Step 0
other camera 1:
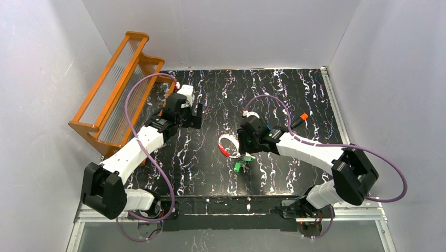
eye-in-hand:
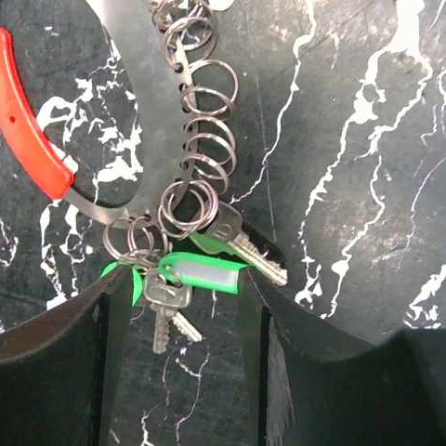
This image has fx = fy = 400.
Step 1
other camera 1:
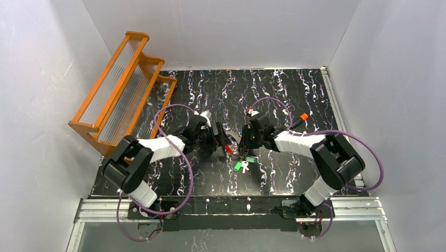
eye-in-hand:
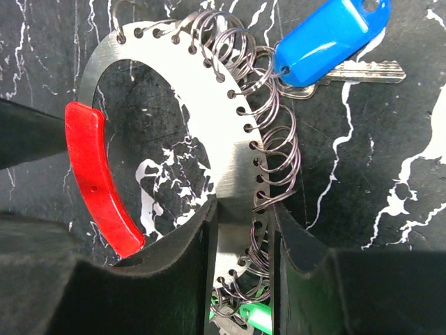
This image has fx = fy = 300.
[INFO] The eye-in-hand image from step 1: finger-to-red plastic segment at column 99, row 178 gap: 7 centimetres
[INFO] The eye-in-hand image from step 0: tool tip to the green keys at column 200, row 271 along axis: 2 centimetres
